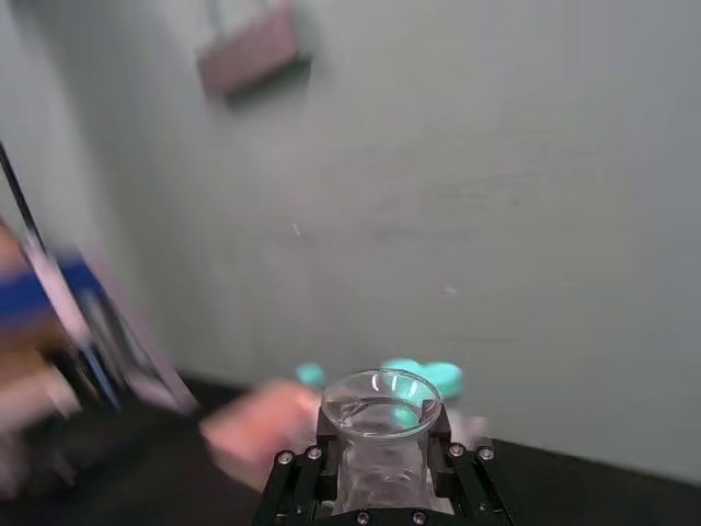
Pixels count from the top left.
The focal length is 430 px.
Depth estimate for the point at (x=644, y=241), please.
A: 55.1 cm
B: 99.8 cm
A
Out of the point at (x=274, y=212) and the point at (x=276, y=427), which one is the farther away?
A: the point at (x=274, y=212)
B: the point at (x=276, y=427)
A
Which object, the point at (x=300, y=89) or the point at (x=163, y=71), has more distance to the camera?
A: the point at (x=300, y=89)
B: the point at (x=163, y=71)
B
How far is the point at (x=163, y=71) away from the point at (x=148, y=495)?
A: 88.3 cm
B: 47.9 cm
A
Depth of the point at (x=460, y=189) from the viewer?
A: 47.2 cm
B: 94.5 cm
C: 66.8 cm
C
